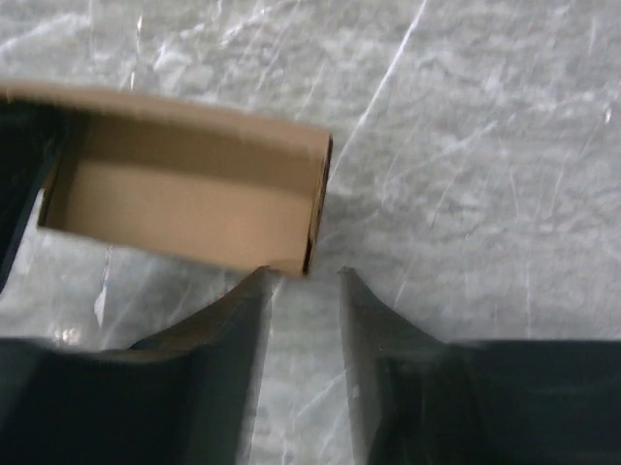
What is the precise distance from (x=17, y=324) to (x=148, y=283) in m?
0.088

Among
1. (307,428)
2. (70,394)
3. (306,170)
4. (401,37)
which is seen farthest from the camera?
(401,37)

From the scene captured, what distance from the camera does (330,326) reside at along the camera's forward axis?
0.252m

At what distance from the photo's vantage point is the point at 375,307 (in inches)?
4.04

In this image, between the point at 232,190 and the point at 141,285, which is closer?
the point at 232,190

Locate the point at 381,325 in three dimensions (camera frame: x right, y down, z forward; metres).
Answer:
(0.015, 0.022, 0.088)

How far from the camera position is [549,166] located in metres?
0.266

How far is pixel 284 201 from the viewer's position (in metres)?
0.155

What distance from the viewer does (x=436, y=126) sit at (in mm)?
265

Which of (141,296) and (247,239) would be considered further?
(141,296)

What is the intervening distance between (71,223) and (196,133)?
62 millimetres

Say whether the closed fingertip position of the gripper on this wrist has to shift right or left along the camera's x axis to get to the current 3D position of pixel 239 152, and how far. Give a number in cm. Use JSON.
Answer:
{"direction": "left", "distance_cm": 2.7}

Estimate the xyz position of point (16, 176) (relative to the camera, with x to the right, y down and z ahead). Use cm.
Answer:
(-10.5, -1.9, 13.1)

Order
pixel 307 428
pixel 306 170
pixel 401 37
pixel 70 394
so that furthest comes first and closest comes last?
pixel 401 37 > pixel 307 428 > pixel 306 170 > pixel 70 394

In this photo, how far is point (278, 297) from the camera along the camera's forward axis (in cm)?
25.2

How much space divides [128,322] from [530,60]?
0.332 meters

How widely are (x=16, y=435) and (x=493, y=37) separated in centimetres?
32.4

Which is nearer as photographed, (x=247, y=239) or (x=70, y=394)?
(x=70, y=394)

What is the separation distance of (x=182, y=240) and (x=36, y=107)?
0.069 m

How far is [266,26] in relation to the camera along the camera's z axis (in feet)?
0.873

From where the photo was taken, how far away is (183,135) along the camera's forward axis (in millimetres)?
158

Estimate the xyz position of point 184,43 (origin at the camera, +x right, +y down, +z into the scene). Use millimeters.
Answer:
(-93, -131, 263)

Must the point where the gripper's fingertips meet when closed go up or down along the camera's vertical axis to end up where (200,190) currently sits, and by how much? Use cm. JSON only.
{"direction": "up", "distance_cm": 3.5}

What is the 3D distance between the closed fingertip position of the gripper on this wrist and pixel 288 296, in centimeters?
10.7

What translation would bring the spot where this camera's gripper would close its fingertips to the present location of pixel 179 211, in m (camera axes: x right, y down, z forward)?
(-0.051, -0.026, 0.007)

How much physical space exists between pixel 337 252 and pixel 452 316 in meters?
0.089

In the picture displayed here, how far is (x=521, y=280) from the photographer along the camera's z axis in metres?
0.259
